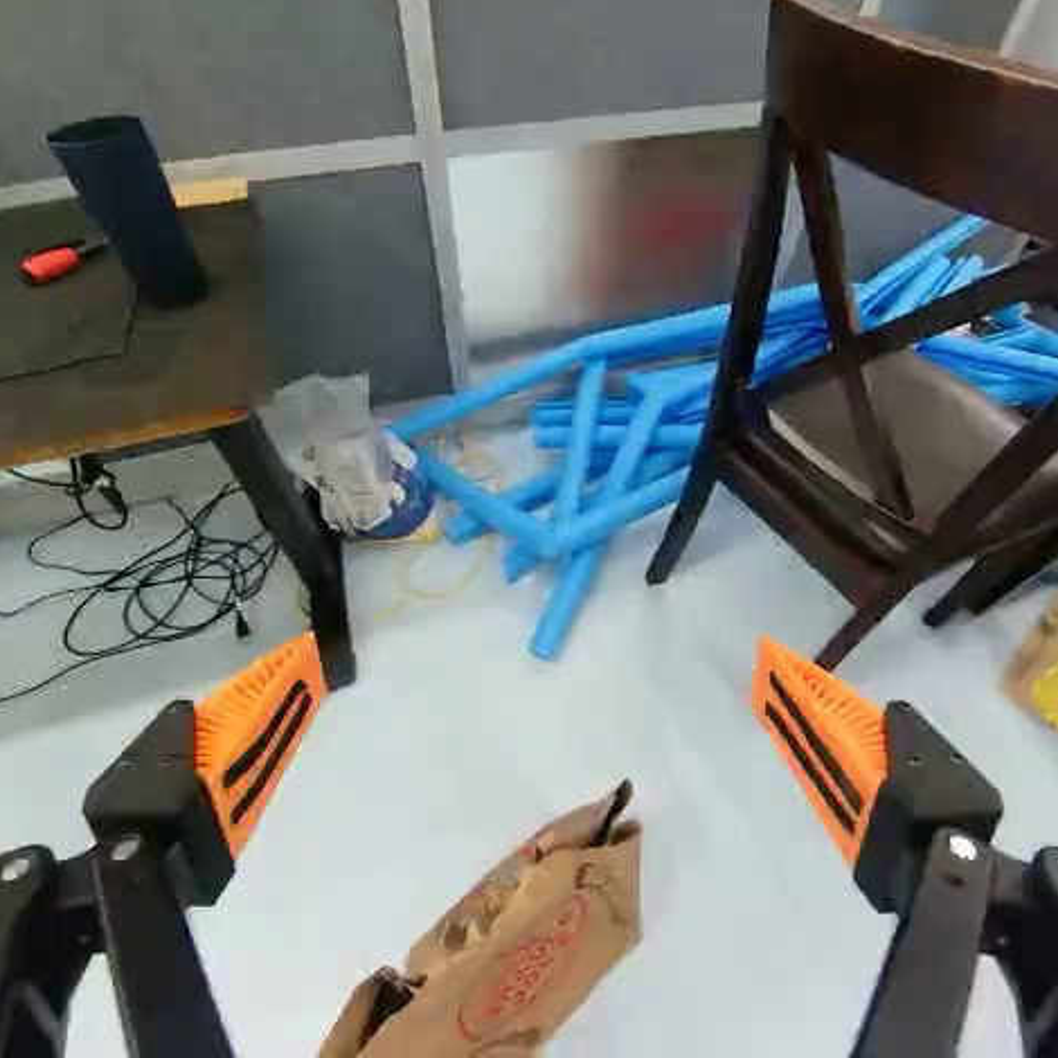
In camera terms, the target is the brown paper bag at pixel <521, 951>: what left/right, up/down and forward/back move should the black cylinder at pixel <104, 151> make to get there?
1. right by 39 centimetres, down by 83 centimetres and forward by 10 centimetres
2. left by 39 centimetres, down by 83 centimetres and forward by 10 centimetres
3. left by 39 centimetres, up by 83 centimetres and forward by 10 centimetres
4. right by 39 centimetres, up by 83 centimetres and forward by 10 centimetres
1. right by 39 centimetres, down by 83 centimetres and forward by 10 centimetres
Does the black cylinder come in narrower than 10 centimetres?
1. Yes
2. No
1. Yes
